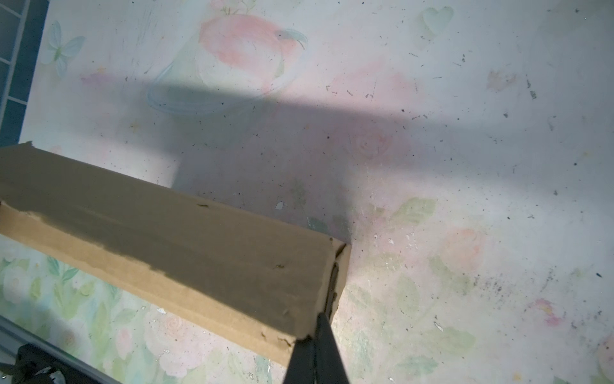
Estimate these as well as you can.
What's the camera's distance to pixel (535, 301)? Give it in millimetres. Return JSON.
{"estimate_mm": 225}
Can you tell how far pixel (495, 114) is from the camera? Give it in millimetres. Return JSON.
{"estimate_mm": 245}
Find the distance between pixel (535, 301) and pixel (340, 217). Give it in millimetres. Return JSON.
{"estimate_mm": 217}
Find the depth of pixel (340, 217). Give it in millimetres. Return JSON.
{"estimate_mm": 275}
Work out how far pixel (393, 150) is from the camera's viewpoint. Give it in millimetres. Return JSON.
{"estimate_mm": 267}
